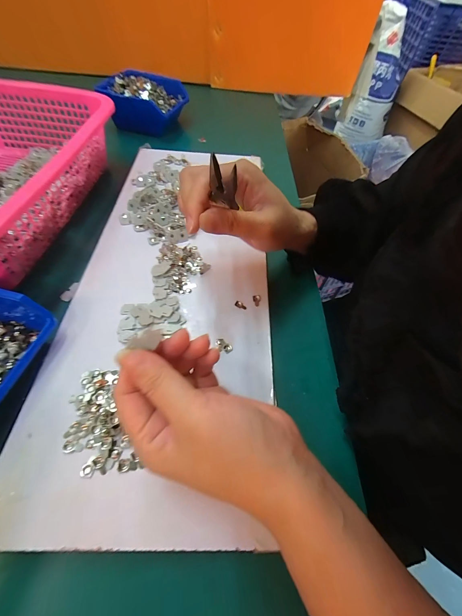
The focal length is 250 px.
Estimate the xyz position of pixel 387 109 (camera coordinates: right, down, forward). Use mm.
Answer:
(1140, -1446, 1749)

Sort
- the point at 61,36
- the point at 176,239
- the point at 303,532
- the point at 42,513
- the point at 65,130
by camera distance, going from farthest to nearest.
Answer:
the point at 61,36 → the point at 65,130 → the point at 176,239 → the point at 42,513 → the point at 303,532

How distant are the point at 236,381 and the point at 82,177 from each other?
1.116ft

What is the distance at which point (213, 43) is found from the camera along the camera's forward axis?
1.896 ft

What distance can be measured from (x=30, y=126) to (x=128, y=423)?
0.510 metres

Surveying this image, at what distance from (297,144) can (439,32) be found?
1.858 m

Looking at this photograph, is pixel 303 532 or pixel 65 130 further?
pixel 65 130

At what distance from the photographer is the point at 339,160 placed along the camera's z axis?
33.65 inches

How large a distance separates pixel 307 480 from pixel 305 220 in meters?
0.217

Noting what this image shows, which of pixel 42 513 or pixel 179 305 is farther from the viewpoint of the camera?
pixel 179 305

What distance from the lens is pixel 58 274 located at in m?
0.312

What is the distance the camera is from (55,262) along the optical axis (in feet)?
1.043

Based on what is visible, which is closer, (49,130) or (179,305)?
(179,305)

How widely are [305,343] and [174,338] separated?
0.162 m

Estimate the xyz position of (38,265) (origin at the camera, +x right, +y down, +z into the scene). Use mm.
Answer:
(-227, -51, 305)

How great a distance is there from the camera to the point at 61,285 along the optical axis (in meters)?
0.305

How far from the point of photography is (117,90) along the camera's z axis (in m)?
0.463

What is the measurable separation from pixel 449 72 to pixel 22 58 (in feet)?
7.463

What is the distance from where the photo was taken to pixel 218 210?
189mm

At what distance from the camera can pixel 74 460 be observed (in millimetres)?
192

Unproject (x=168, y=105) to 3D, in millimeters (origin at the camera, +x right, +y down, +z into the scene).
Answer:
(-116, -384, 474)

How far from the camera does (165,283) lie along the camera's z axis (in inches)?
10.93

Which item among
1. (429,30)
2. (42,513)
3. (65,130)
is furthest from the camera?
(429,30)
